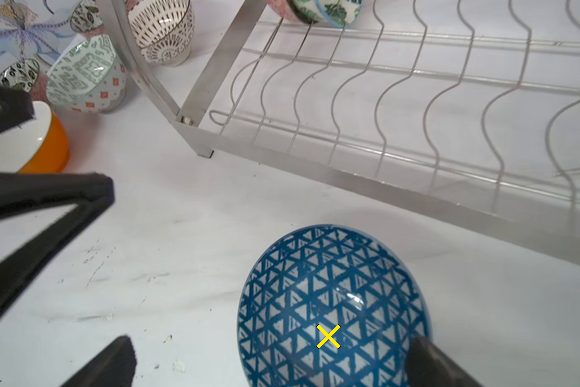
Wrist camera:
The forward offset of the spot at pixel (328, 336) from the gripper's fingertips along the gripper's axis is 82 millimeters.
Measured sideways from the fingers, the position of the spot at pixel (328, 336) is 49 millimeters right.
